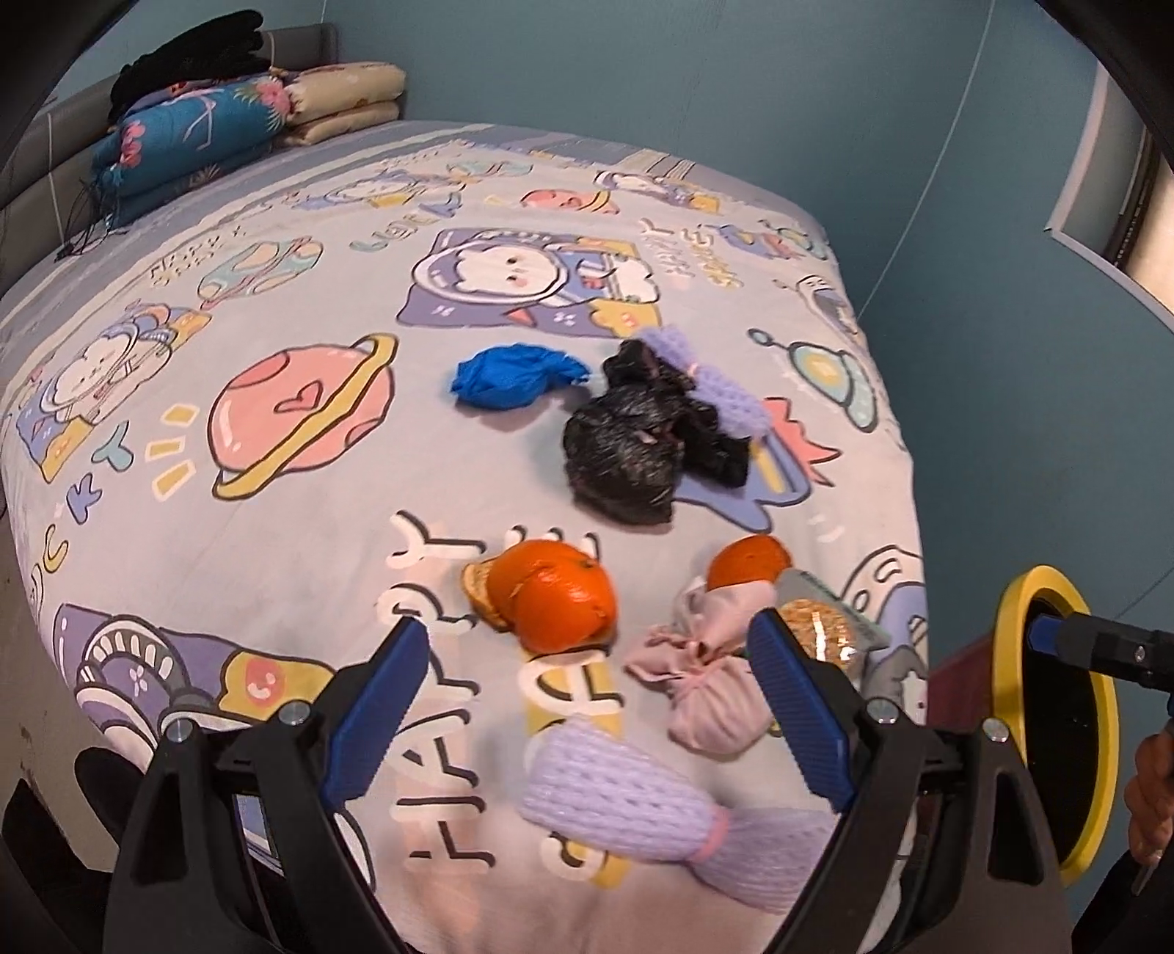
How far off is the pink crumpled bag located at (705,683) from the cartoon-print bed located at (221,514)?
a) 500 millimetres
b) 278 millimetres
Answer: b
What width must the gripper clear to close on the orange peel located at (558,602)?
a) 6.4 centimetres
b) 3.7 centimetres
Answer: a
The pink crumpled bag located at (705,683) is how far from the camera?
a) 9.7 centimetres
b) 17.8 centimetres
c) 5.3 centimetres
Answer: b
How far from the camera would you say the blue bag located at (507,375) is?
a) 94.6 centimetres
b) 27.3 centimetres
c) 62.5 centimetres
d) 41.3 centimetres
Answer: b
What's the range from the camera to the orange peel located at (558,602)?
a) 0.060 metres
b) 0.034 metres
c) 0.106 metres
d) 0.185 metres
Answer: d
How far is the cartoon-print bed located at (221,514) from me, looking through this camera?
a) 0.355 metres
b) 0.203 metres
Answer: b
